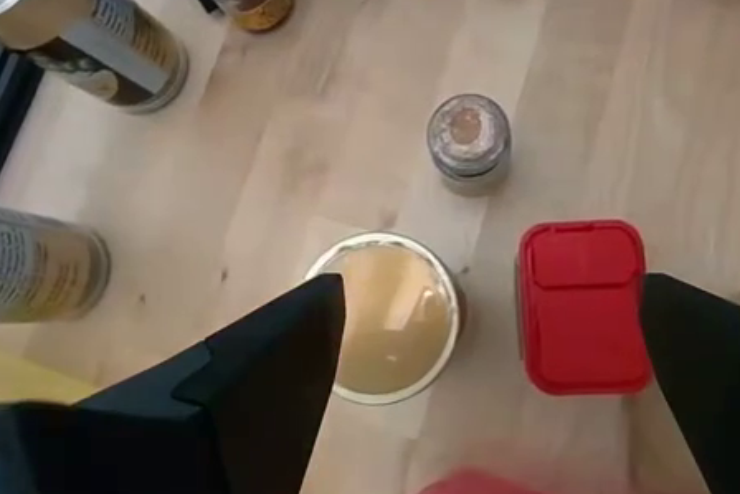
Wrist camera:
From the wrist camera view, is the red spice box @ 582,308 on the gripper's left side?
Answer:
No.
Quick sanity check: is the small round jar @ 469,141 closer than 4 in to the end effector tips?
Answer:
No.
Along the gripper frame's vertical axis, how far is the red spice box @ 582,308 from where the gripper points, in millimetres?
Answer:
The gripper should go 49 mm down.
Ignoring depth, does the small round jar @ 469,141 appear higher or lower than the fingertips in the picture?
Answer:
The small round jar @ 469,141 is higher in the picture.
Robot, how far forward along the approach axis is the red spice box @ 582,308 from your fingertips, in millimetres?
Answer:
About 83 mm, forward only.
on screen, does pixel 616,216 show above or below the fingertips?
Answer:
Pixel 616,216 appears above the fingertips in the image.
